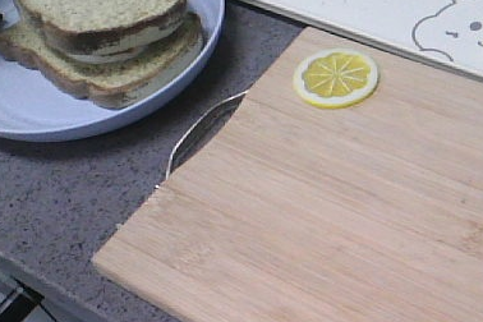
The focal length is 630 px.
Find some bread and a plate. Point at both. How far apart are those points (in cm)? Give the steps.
Bread: at (100, 7), depth ≈ 43.1 cm
Plate: at (3, 99), depth ≈ 47.3 cm
Difference in the image plane ≈ 10.1 cm
Depth difference = 47.3 − 43.1 = 4.2 cm
Straight-line distance = √(difference in the image plane² + depth difference²) = √(10.1² + 4.2²) = 10.9 cm
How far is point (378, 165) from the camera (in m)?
0.388
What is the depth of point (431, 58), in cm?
44.7
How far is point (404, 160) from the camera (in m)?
0.389
